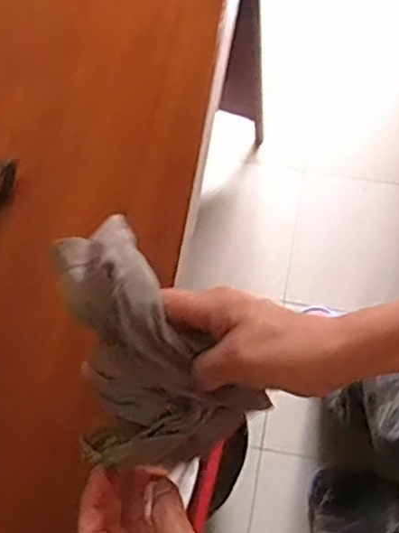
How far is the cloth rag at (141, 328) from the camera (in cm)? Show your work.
Edges: (54, 243), (215, 444)
Real size: about 15.0 cm
Size in the image = sqrt((215 - 54)^2 + (444 - 243)^2) = 258 px
Focal length: about 630 px
Distance from the camera = focal length * real size / size in the image = 630 * 15.0 / 258 = 36.6 cm
